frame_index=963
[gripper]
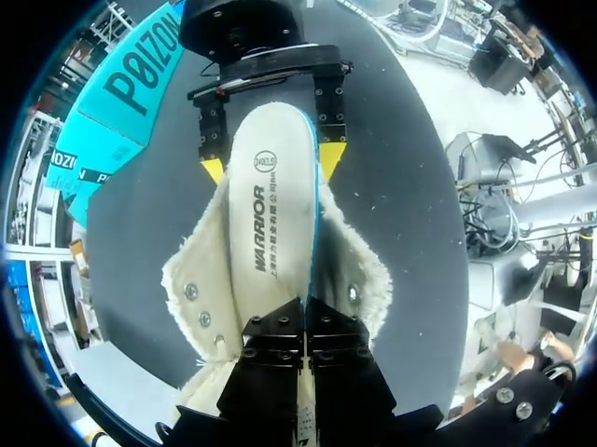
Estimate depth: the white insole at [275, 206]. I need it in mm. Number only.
108

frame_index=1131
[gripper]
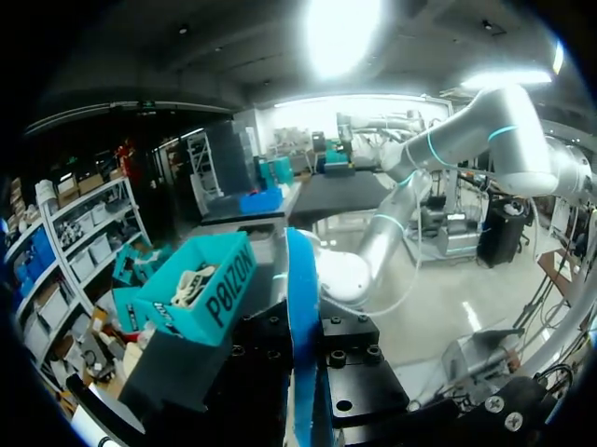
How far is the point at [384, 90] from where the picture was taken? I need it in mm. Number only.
3936

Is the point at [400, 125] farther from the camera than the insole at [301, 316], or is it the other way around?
point at [400, 125]

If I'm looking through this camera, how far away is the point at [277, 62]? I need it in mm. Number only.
3145

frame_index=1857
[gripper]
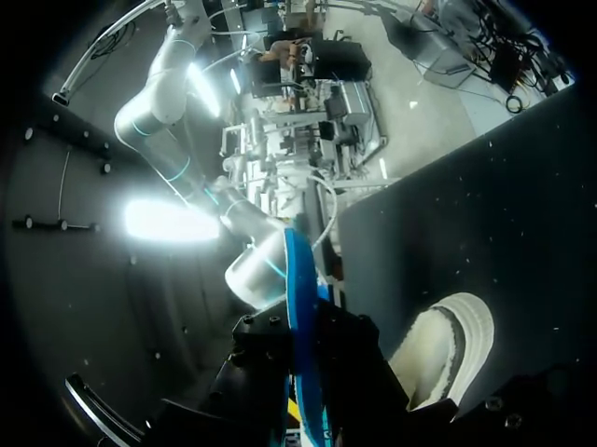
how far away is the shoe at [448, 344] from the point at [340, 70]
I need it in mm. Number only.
2133

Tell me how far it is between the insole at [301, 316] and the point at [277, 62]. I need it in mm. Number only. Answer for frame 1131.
4844

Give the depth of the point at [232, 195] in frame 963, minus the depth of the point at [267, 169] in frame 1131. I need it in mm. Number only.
-1845

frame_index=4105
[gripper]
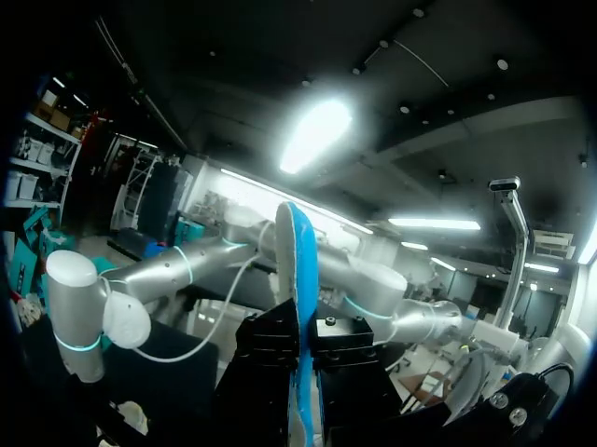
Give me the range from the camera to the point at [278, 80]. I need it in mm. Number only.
2200

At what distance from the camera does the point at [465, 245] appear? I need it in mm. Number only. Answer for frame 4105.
4830

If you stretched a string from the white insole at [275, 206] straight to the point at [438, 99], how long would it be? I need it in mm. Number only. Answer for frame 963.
1499

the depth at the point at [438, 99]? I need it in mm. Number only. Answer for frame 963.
883

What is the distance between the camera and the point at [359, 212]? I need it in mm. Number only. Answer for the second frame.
1244

